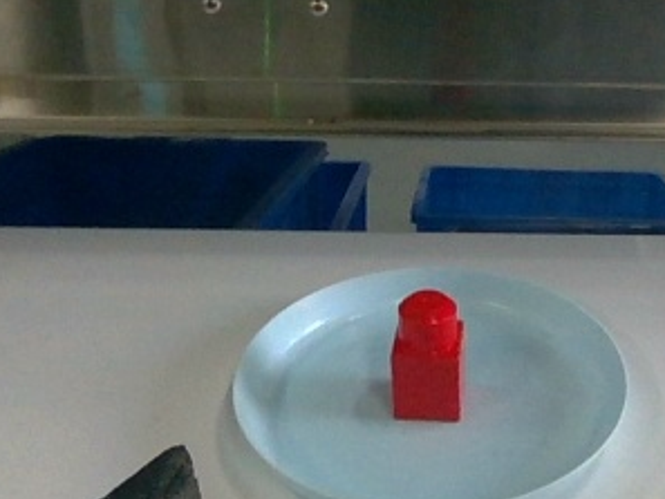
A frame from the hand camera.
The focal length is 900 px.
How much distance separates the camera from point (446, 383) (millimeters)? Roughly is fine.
397 millimeters.
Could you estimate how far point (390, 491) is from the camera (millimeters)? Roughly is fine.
372 millimeters.
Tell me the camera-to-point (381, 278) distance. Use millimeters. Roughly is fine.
492 millimeters.
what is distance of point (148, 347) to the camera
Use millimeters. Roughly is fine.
482 millimeters.
